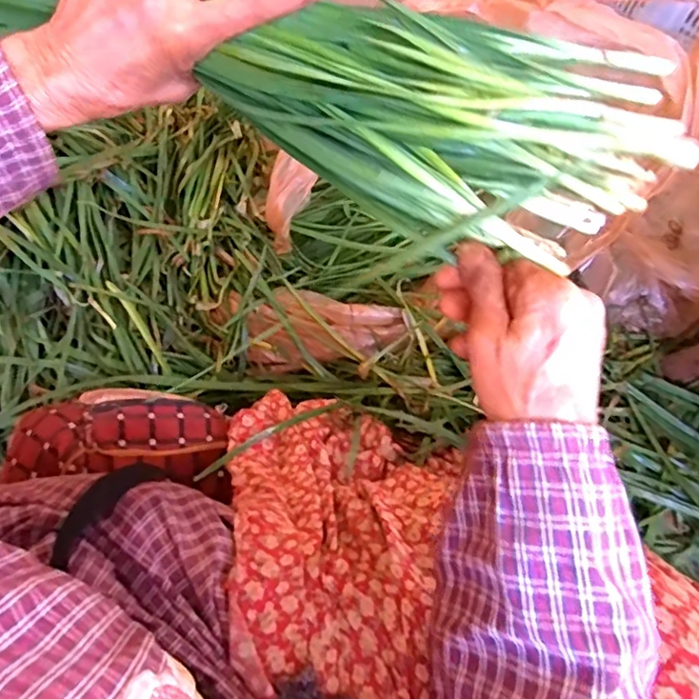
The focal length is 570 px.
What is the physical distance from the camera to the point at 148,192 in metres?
0.738

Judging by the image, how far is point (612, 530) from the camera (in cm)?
26.7

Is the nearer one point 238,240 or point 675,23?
point 238,240

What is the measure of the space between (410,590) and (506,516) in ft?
0.374

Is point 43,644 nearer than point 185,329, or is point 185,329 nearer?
point 43,644

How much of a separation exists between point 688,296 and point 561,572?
0.693 m

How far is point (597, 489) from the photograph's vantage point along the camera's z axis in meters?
0.263

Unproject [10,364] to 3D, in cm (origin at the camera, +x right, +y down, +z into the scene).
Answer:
(-41.3, 1.4, 67.4)

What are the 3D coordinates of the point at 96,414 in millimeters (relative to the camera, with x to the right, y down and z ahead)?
(-239, 57, 532)

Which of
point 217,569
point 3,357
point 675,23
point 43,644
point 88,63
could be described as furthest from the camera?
point 675,23

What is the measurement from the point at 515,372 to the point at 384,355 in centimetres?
46.5

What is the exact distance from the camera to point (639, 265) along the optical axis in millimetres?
810

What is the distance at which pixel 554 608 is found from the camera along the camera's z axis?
257mm

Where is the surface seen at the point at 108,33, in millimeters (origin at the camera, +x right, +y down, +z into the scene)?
(-124, -161, 265)

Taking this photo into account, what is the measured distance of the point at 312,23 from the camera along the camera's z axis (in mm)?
284

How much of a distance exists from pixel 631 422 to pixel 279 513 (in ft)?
1.735

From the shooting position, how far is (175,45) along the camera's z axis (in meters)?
0.267

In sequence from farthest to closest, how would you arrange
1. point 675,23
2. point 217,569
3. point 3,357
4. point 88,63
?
point 675,23
point 3,357
point 217,569
point 88,63

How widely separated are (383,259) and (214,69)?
0.480 meters

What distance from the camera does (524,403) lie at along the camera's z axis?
0.889ft

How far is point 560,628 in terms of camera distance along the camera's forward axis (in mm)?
255

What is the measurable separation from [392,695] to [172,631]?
0.421ft

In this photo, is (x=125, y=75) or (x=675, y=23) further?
(x=675, y=23)
